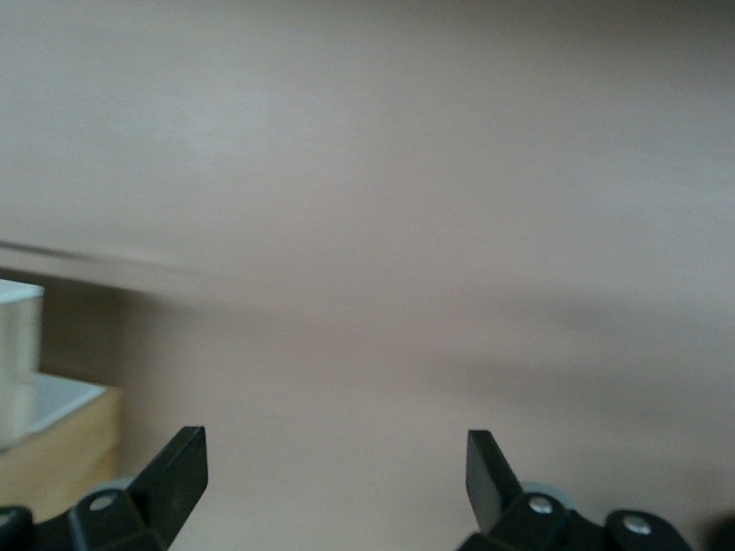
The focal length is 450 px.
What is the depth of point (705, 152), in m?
0.431
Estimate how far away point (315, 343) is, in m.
0.499
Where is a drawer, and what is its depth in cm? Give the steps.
Location: (17, 356)
Endpoints: (21, 282), (21, 440)
Span in pixels = 440 - 282 = 158 px
Actual span ≈ 15.2 cm
Depth = focal length * actual span / span in pixels = 450 * 15.2 / 158 = 43.3 cm
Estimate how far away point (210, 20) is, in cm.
44.7
